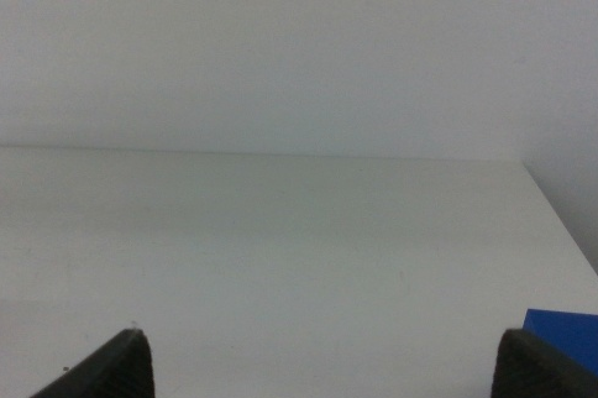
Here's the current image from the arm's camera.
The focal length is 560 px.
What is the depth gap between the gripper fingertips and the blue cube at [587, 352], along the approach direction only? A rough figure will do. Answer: Around 14 cm.
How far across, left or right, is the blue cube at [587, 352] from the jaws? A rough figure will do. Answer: 14 cm to the right.
